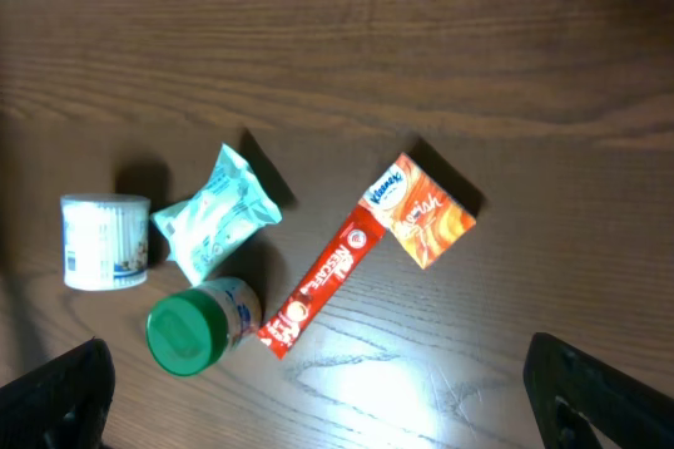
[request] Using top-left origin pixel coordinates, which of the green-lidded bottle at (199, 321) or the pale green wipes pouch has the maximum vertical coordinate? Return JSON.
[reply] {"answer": "the green-lidded bottle"}
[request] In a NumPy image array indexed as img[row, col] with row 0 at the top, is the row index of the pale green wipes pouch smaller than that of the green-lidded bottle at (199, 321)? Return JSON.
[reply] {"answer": "yes"}
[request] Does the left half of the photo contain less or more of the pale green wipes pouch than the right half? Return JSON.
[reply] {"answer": "more"}
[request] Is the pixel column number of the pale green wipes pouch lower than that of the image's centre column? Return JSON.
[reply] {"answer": "yes"}
